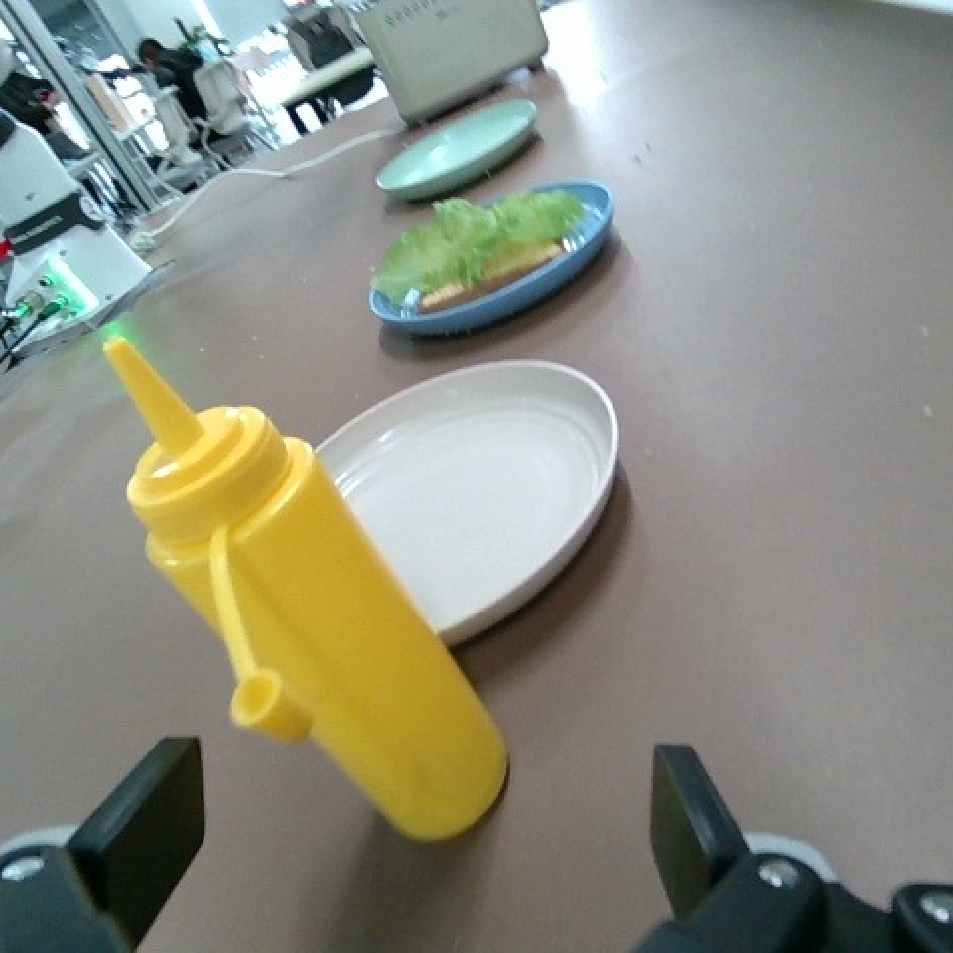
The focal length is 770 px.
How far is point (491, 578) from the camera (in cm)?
32.7
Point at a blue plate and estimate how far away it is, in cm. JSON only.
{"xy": [461, 318], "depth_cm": 51.9}
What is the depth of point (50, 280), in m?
1.054
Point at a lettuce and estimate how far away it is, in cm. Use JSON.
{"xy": [469, 239], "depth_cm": 56.8}
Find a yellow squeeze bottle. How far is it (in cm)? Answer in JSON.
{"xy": [342, 666], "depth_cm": 18.9}
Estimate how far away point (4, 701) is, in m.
0.418
